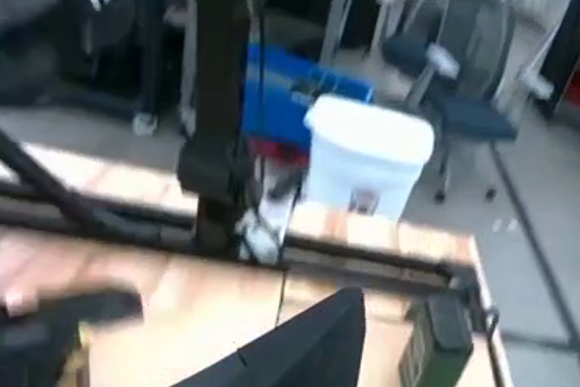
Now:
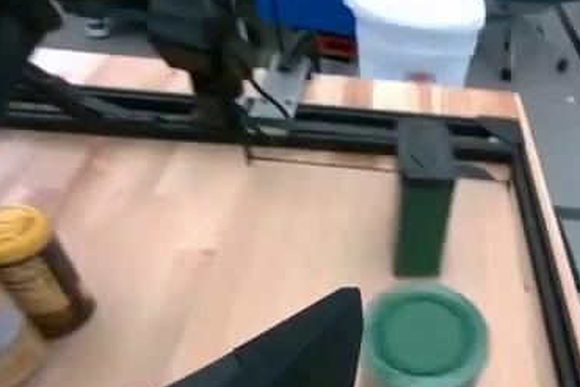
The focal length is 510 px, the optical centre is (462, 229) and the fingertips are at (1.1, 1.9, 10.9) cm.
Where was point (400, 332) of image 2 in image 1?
out of view
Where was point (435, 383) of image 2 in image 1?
out of view
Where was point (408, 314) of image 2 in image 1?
out of view
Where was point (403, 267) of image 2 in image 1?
out of view
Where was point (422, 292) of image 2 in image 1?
out of view
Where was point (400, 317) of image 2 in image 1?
out of view
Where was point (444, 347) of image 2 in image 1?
out of view
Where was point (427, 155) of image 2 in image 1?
[455, 329]
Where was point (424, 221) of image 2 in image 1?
[441, 378]
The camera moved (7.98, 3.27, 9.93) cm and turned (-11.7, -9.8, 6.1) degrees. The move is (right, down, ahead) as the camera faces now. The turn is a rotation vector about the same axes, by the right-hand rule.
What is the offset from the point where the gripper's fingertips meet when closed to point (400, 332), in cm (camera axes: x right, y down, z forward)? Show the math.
Match in image 1: out of view, so can't triangulate
Depth ≈ 16.8 cm
Right of the camera = (x - centre x) · depth / focal length = (400 - 462) · 16.8 / 510 = -2.0 cm
Down from the camera = (y - centre y) · depth / focal length = (332 - 229) · 16.8 / 510 = 3.4 cm
From the fingertips = (right, down, depth) - fingertips = (-2.0, 3.4, 16.8) - (1.1, 1.9, 10.9) = (-3.1, 1.5, 5.9) cm
Would closing now pinch that exact spot? no
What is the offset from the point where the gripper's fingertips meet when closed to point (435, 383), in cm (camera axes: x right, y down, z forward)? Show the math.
Match in image 1: out of view, so can't triangulate
Depth ≈ 15.8 cm
Right of the camera = (x - centre x) · depth / focal length = (435 - 462) · 15.8 / 510 = -0.8 cm
Down from the camera = (y - centre y) · depth / focal length = (383 - 229) · 15.8 / 510 = 4.8 cm
From the fingertips = (right, down, depth) - fingertips = (-0.8, 4.8, 15.8) - (1.1, 1.9, 10.9) = (-1.9, 2.9, 4.9) cm
Would closing now pinch that exact spot? no
